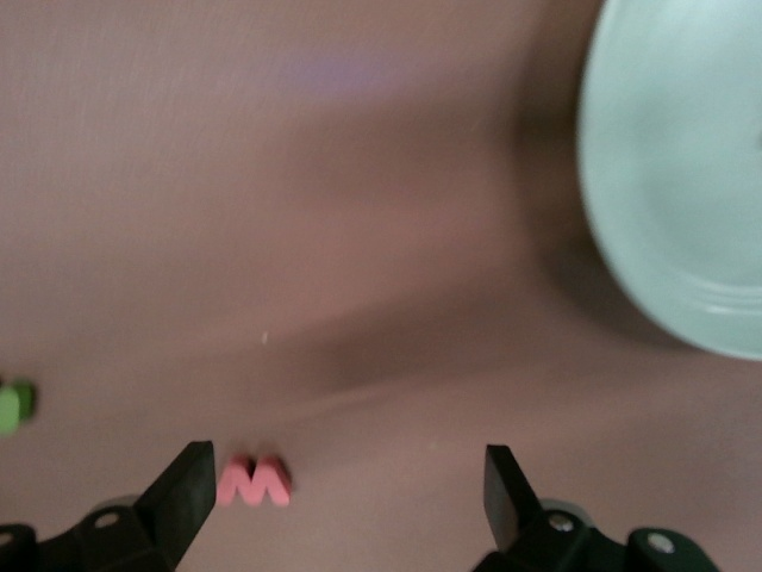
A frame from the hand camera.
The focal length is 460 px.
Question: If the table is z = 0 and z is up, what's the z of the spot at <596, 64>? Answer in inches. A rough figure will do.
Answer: about 1 inch

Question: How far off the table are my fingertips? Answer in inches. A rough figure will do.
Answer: about 2 inches

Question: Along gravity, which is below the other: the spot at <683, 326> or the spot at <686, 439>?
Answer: the spot at <686, 439>

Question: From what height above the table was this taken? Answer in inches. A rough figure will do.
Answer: about 7 inches

